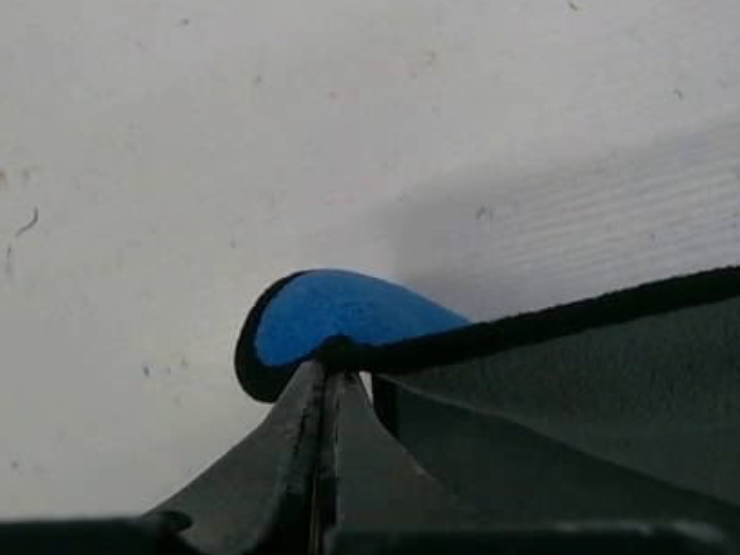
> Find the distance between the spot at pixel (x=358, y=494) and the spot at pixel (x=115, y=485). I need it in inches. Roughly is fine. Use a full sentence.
The segment joining the spot at pixel (x=358, y=494) and the spot at pixel (x=115, y=485) has a length of 10 inches.
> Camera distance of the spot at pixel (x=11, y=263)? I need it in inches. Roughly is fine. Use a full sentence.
Along the camera's viewing axis, the spot at pixel (x=11, y=263) is 13 inches out.
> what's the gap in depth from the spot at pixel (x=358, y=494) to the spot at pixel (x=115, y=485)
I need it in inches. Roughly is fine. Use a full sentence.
The depth gap between the spot at pixel (x=358, y=494) and the farther spot at pixel (x=115, y=485) is 9 inches.
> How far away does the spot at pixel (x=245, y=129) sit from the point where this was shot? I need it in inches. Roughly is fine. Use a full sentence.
The spot at pixel (x=245, y=129) sits 12 inches from the camera.
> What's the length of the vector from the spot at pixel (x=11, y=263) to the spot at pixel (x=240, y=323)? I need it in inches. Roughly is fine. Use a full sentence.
The spot at pixel (x=11, y=263) and the spot at pixel (x=240, y=323) sit about 5 inches from each other.
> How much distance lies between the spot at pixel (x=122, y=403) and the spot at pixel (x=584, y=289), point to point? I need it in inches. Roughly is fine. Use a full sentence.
The spot at pixel (x=584, y=289) lies at a distance from the spot at pixel (x=122, y=403) of about 8 inches.
